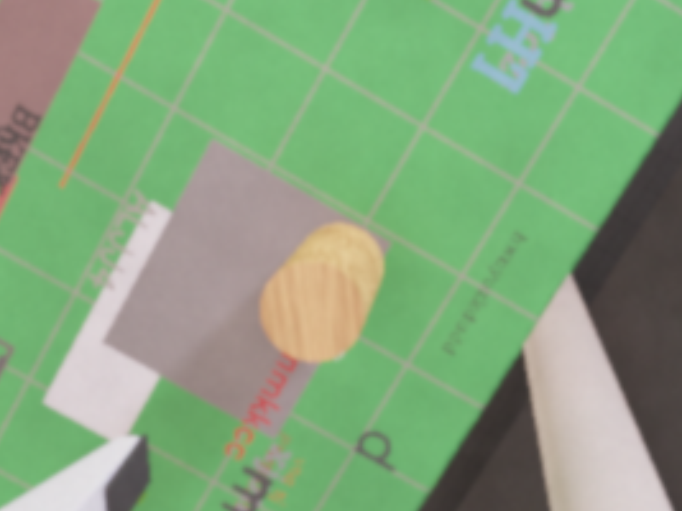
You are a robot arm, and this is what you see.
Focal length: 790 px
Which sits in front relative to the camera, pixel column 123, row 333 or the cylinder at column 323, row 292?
It's the cylinder at column 323, row 292.

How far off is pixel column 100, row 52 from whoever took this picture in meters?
The camera is 0.316 meters from pixel column 100, row 52.

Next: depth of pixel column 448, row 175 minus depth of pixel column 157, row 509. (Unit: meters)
Depth difference is -0.058 meters.

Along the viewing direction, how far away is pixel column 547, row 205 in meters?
0.302 meters or so.

